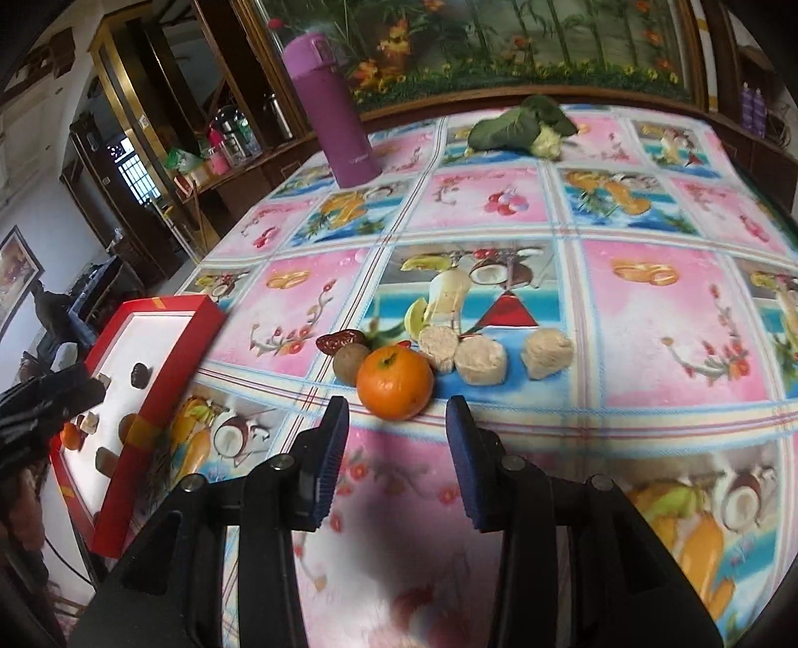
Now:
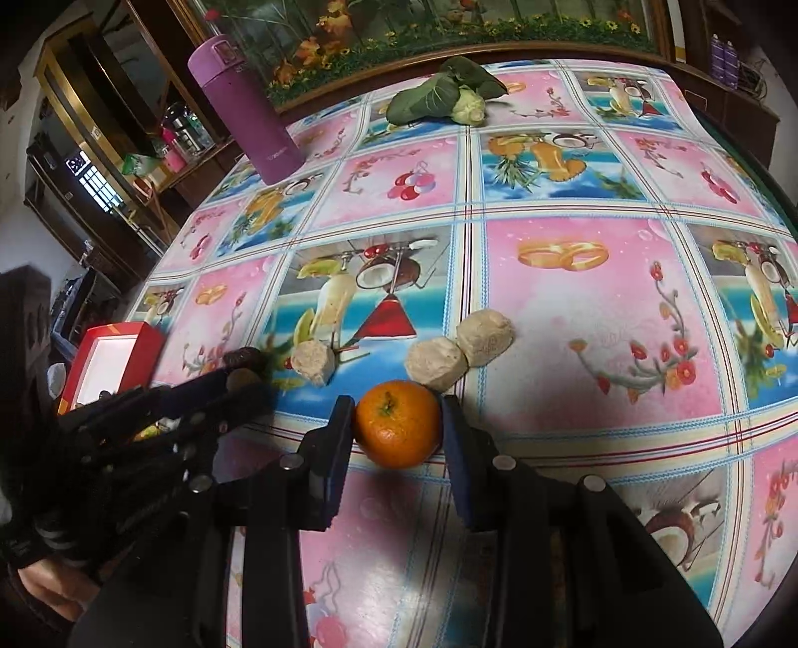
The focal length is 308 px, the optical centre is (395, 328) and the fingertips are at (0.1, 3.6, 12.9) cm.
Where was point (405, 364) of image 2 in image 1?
[526, 349]
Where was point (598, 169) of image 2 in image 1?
[660, 208]
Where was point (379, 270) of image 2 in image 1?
[492, 270]
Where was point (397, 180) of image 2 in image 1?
[490, 197]
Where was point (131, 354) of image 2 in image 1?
[185, 329]
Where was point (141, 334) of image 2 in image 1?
[199, 311]
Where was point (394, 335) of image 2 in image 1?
[517, 325]
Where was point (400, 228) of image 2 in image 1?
[505, 237]
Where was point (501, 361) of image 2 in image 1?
[612, 349]
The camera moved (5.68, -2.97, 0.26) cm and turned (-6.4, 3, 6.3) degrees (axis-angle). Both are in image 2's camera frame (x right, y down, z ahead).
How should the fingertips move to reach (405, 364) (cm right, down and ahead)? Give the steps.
Same point in image 1: (526, 349)
Lens distortion: too large to triangulate
Depth ~ 13.2 cm
Right of the camera = (x - centre x) * depth / focal length = (405 - 395) * 13.2 / 308 = 0.4 cm
Down from the camera = (y - centre y) * depth / focal length = (364 - 328) * 13.2 / 308 = 1.5 cm
Offset = (right, down, depth) - fingertips = (0.4, 1.5, 13.2) - (0.1, 3.6, 12.9) = (0.3, -2.1, 0.3) cm
Between the fingers? no
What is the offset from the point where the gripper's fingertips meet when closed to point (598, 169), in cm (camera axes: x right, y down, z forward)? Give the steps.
Same point in image 1: (660, 208)
Lens distortion: too large to triangulate
Depth ~ 17.5 cm
Right of the camera ~ 15.7 cm
Down from the camera ~ -12.3 cm
Offset = (right, down, depth) - fingertips = (15.7, -12.3, 17.5) - (0.1, 3.6, 12.9) = (15.6, -15.9, 4.6) cm
Between the fingers? no
